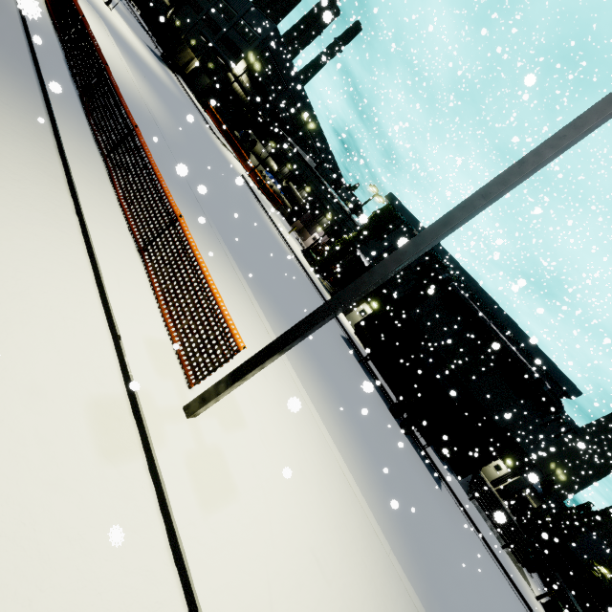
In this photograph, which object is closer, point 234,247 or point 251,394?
point 251,394

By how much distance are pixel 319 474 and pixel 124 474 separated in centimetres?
418

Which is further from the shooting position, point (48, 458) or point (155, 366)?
point (155, 366)

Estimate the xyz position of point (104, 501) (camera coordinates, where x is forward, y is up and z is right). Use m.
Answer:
(2.87, -1.84, -1.89)

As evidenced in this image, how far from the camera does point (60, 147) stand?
5.96 meters

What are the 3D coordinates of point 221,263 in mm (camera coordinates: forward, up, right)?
(9352, 1300, -2586)

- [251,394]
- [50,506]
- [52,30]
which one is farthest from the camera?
[52,30]

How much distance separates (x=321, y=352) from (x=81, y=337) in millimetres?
11093

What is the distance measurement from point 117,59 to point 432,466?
95.0ft

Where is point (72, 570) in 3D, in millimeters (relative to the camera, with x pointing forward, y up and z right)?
(2395, -2069, -1830)

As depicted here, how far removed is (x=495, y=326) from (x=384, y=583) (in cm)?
2231

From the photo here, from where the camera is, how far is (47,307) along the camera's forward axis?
364 cm

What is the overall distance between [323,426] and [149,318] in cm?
520

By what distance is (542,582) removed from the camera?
2931 centimetres

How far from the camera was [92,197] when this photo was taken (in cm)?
564

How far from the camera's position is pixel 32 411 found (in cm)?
285

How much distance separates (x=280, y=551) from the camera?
4.11 meters

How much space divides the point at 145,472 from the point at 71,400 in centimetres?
112

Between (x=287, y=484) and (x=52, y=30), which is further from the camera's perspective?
(x=52, y=30)

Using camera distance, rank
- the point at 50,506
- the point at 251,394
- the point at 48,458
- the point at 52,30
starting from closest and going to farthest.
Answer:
the point at 50,506 < the point at 48,458 < the point at 251,394 < the point at 52,30

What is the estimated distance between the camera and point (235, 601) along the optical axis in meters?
3.18

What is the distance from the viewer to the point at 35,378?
3047 millimetres

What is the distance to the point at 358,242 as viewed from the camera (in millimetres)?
30984
